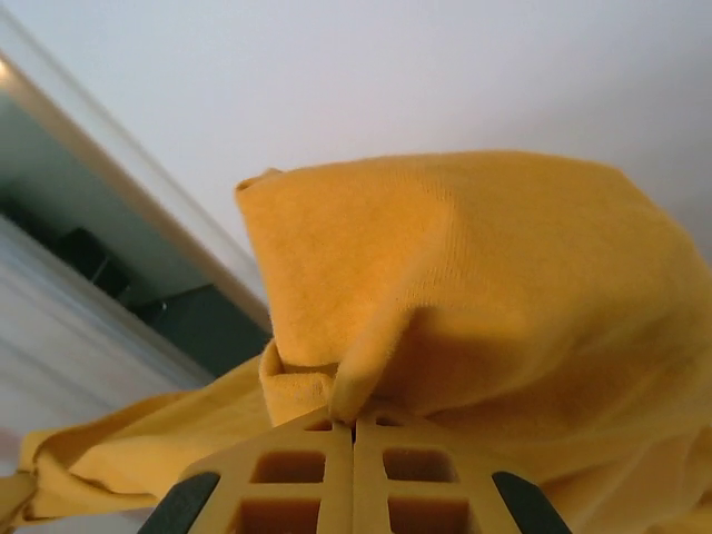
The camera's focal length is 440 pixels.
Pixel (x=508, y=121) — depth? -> Close to 443 mm.
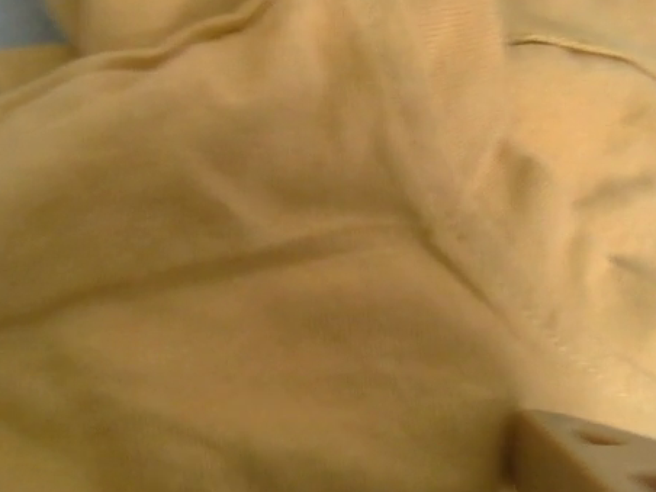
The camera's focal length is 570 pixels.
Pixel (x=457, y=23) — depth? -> Close to 90 mm.
